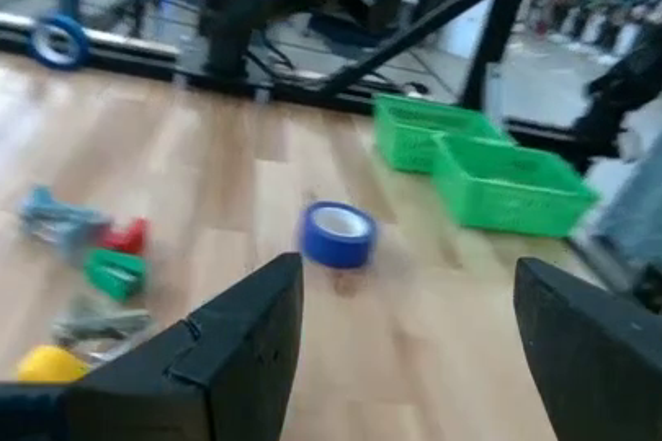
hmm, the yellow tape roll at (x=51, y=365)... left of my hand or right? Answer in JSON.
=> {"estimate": "left"}
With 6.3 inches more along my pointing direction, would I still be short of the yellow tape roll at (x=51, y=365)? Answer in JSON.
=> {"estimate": false}
